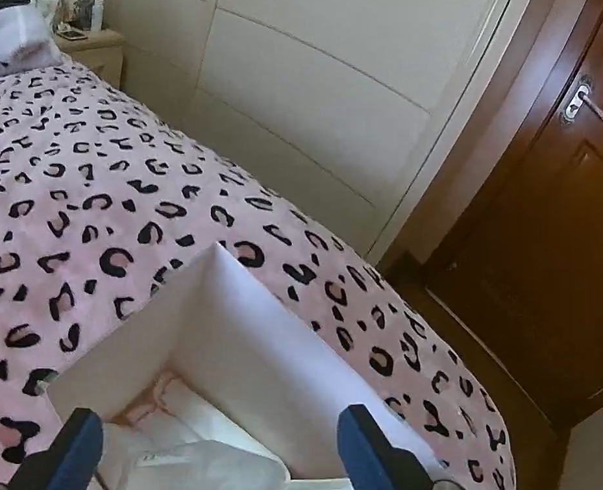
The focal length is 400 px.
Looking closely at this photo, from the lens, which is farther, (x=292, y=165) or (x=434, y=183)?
(x=292, y=165)

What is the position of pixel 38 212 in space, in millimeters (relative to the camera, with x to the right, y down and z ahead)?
(-289, -46, 376)

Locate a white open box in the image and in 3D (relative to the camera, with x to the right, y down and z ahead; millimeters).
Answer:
(265, 340), at (-18, 47, 194)

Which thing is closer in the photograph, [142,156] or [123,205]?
[123,205]

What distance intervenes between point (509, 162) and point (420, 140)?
481 millimetres

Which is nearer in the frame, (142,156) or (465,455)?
(465,455)

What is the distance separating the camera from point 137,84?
1.47 metres

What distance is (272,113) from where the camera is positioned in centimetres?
114.4

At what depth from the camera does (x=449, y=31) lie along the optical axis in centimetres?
76.5

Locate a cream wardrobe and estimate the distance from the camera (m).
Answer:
(297,35), 0.996 m

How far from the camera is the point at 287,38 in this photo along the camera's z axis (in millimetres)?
1018

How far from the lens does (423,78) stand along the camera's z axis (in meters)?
0.85

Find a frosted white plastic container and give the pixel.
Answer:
(200, 483)

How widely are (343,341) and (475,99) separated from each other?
675mm

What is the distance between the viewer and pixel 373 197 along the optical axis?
1050mm

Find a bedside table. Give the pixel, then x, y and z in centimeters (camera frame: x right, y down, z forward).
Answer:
(93, 48), at (-76.0, -81.5, 128.3)

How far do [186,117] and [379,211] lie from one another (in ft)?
2.59

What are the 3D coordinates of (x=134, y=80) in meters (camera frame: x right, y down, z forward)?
(-0.660, -0.720, 1.476)

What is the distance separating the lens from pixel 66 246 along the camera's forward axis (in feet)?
1.16

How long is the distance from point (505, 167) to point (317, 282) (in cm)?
104.5

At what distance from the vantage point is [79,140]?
0.51 meters
